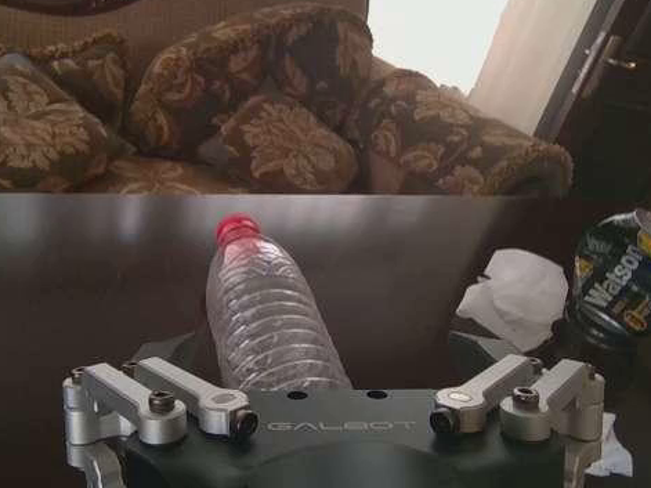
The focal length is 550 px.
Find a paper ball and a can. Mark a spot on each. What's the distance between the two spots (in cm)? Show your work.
Paper ball: at (519, 295), depth ≈ 43.3 cm
Can: at (633, 274), depth ≈ 46.7 cm
Gap in the image plane ≈ 11.4 cm
Depth gap = 46.7 − 43.3 = 3.4 cm
Straight-line distance = √(gap in the image plane² + depth gap²) = √(11.4² + 3.4²) = 11.9 cm
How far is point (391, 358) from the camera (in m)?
0.38
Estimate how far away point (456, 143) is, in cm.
137.9
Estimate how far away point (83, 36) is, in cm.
141.4
